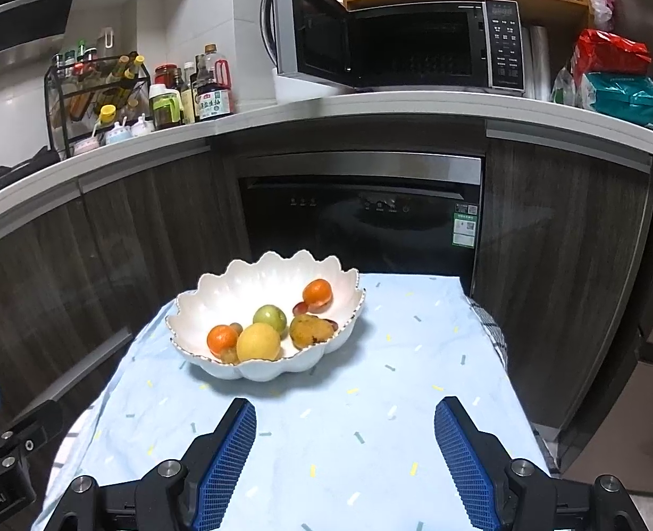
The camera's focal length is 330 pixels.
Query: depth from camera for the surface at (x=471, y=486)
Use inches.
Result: 2.7 inches
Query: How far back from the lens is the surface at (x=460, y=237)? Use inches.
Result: 23.2 inches
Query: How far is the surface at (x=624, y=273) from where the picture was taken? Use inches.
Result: 16.5 inches
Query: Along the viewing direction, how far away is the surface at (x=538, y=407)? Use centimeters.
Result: 62.7 centimeters
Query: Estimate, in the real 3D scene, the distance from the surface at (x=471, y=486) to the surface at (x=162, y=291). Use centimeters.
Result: 77.7 centimeters
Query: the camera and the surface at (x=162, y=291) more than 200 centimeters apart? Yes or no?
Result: no
